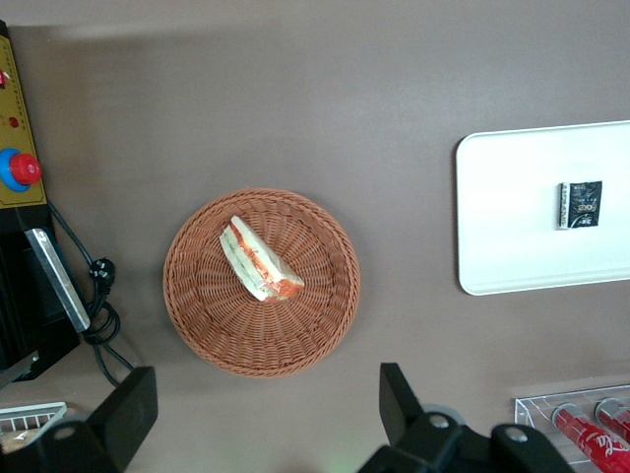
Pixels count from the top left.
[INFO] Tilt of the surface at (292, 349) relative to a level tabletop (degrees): 49
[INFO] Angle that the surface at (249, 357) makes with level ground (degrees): 52
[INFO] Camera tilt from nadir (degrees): 9
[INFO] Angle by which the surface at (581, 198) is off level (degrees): 6
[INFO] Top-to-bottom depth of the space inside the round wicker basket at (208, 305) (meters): 0.05
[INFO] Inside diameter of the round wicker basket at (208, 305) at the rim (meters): 0.27
